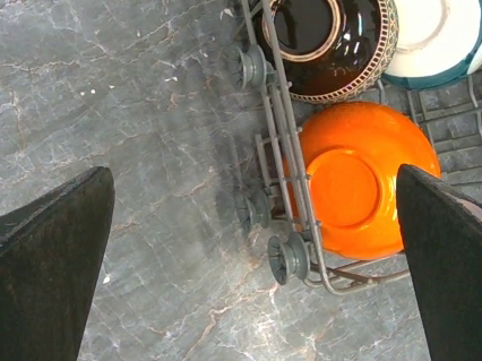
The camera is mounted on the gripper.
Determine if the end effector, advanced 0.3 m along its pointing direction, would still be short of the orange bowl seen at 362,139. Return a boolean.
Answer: false
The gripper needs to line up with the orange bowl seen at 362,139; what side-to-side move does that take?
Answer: About 2.8 in to the right.
